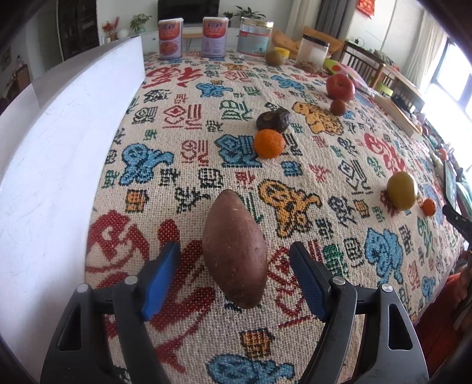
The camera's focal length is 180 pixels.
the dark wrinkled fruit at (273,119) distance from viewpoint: 8 inches
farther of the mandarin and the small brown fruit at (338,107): the small brown fruit
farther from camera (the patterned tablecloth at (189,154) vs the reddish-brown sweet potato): the patterned tablecloth
